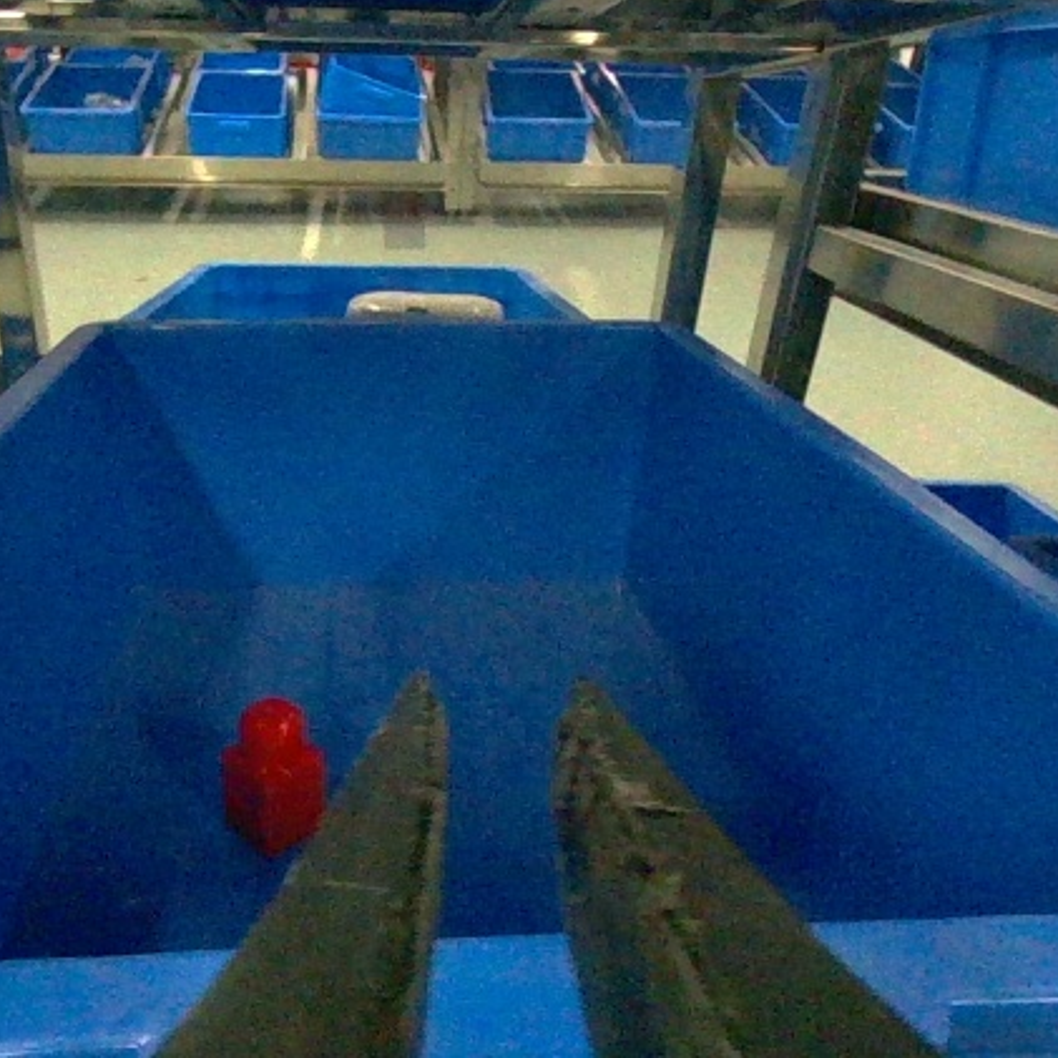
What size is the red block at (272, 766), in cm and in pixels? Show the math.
Actual size ≈ 6.4 cm
Edge pixels: (264, 700), (283, 852)
Size in the image = √((283 − 264)² + (852 − 700)²) = 153 px
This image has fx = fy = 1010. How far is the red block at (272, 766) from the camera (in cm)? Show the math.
Depth = focal length × actual size / size in the image = 1010 × 6.4 / 153 = 42.2 cm
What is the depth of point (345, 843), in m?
0.07
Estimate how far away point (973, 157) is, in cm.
91.9
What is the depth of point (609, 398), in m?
0.61
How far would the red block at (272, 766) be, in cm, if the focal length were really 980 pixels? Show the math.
Depth = focal length × actual size / size in the image = 980 × 6.4 / 153 = 41.0 cm
